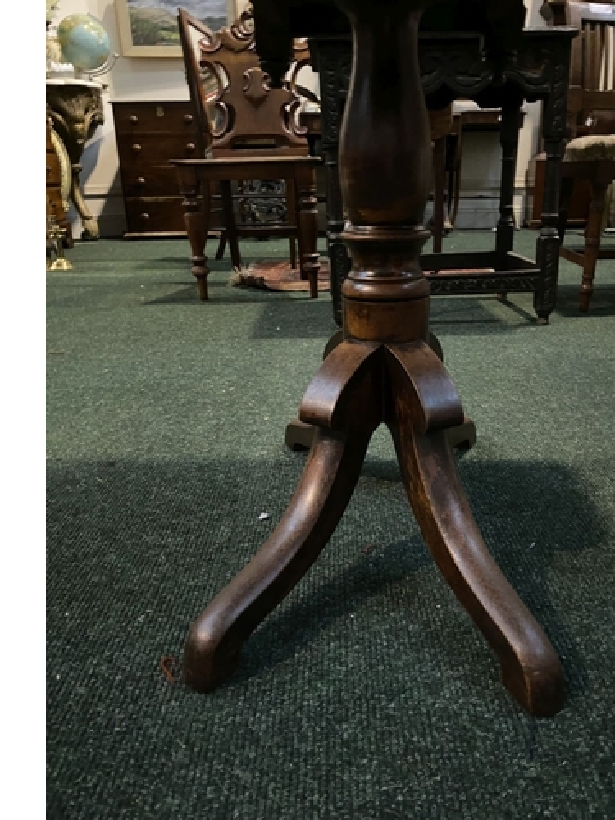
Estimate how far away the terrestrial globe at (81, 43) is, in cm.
372.3
